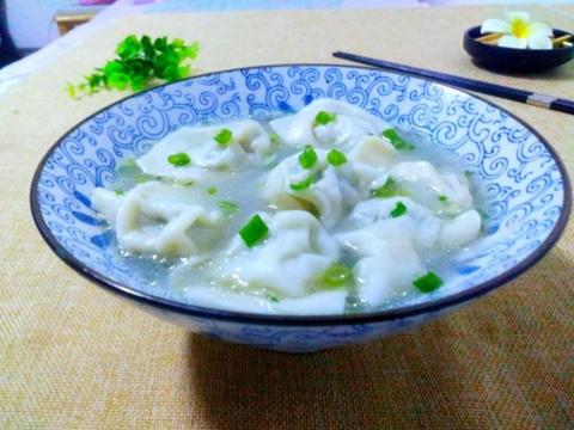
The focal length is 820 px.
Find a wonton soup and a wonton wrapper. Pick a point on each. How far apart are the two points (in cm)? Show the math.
Wonton soup: at (293, 214), depth ≈ 30.0 cm
Wonton wrapper: at (207, 151), depth ≈ 35.3 cm
Gap across the image ≈ 4.5 cm
Depth gap = 35.3 − 30.0 = 5.3 cm
Total distance = √(gap across the image² + depth gap²) = √(4.5² + 5.3²) = 7.0 cm
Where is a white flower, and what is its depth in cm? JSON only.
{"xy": [519, 31], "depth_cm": 51.5}
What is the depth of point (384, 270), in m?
0.280
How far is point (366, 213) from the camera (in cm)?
31.3
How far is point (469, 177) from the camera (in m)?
0.333
